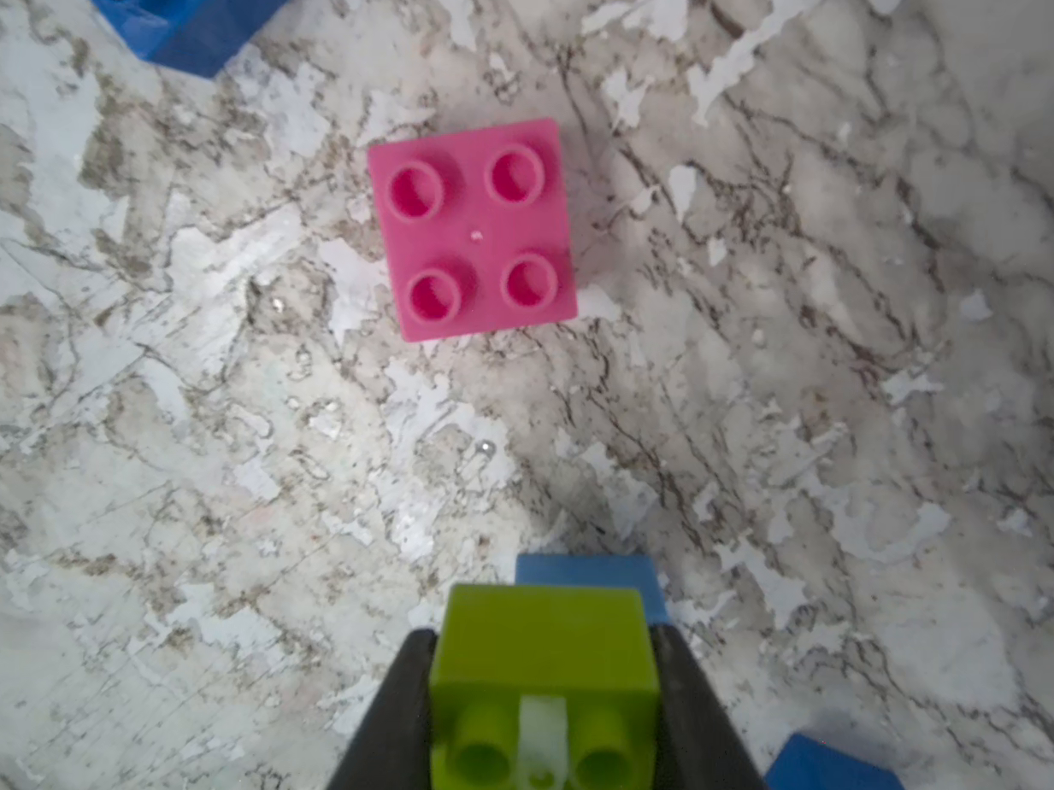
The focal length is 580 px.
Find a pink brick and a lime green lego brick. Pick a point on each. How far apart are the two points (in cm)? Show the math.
Pink brick: at (468, 190), depth: about 9.4 cm
Lime green lego brick: at (532, 643), depth: about 7.9 cm
Difference in the image plane: about 6.2 cm
Depth difference = 9.4 - 7.9 = 1.5 cm
Distance = sqrt(difference in the image plane^2 + depth difference^2) = sqrt(6.2^2 + 1.5^2) = 6.4 cm
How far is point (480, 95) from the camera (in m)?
0.109
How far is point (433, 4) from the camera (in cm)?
10.5
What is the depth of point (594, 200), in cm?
11.4
